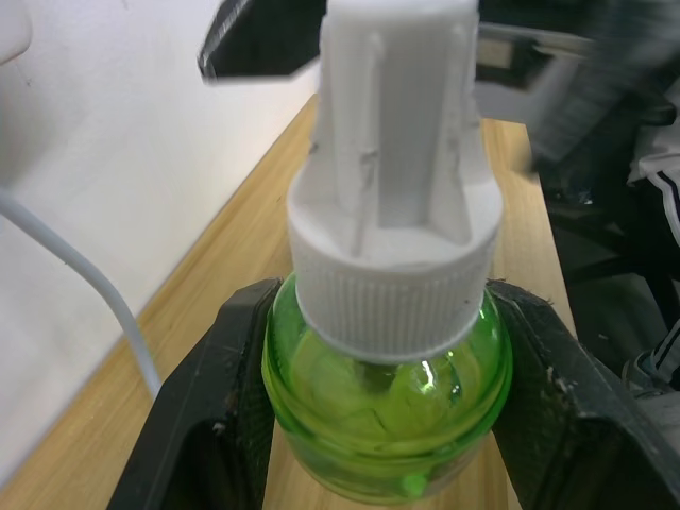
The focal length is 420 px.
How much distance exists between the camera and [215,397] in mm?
60

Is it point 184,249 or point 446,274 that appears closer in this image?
point 446,274

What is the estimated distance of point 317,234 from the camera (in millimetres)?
58

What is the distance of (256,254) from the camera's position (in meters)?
0.34

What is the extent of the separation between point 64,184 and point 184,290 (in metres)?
0.12

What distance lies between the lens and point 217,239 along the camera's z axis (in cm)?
35.5

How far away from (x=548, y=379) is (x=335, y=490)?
4.3cm

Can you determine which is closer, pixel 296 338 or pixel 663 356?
pixel 296 338

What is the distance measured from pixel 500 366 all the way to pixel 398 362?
0.063 ft

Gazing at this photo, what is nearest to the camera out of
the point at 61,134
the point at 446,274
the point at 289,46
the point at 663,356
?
the point at 446,274

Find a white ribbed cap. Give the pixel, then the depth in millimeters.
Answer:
[388,214], 57 millimeters

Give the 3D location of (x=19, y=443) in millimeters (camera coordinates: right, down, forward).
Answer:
(-172, 104, 224)

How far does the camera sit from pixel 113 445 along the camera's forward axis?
0.24 m

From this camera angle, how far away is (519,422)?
6.9 cm

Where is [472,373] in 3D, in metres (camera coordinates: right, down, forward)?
(0.021, 0.020, 0.067)

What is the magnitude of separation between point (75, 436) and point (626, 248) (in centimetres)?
98.8

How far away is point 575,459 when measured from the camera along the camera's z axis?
0.06m

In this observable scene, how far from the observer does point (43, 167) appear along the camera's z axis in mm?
198
